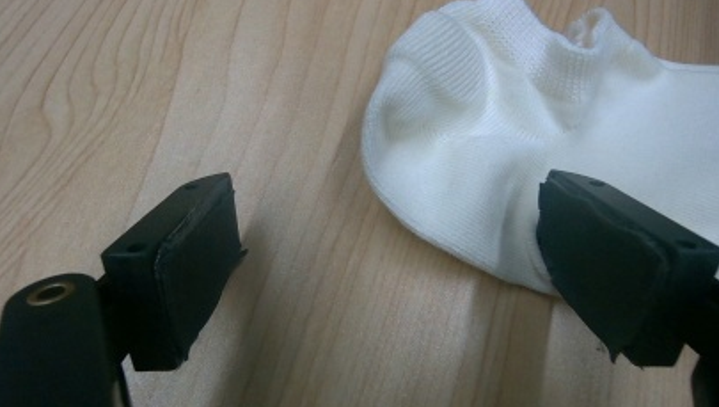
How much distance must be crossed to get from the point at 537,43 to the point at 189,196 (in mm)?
94

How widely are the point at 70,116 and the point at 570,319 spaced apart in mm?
153

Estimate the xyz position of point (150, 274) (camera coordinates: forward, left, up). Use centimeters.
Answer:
(5.6, 3.1, -1.0)

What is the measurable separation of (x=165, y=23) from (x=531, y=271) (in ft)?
0.453

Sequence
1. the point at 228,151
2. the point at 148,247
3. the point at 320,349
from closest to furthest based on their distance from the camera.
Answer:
the point at 148,247 < the point at 320,349 < the point at 228,151

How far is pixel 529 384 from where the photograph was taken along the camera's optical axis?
91mm

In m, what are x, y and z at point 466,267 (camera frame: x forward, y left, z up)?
(0.100, -0.028, -0.017)

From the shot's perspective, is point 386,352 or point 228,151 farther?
point 228,151

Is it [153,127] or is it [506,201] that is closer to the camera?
[506,201]

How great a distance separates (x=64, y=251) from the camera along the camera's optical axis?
0.329 ft

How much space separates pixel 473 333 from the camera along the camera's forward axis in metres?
0.095

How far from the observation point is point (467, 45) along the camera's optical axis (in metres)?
0.094

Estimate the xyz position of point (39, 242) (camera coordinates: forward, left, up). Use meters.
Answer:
(0.101, 0.084, -0.010)

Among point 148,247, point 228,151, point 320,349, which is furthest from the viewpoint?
point 228,151

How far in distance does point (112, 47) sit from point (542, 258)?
0.145m

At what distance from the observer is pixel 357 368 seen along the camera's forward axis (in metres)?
0.091

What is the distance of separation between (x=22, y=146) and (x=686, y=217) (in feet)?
0.596

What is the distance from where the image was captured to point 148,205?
0.347ft

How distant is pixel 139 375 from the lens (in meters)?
0.089

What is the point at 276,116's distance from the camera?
0.387 feet

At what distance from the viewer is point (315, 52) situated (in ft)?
0.419

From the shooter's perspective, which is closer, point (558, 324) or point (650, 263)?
point (650, 263)

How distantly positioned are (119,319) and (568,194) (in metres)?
0.084
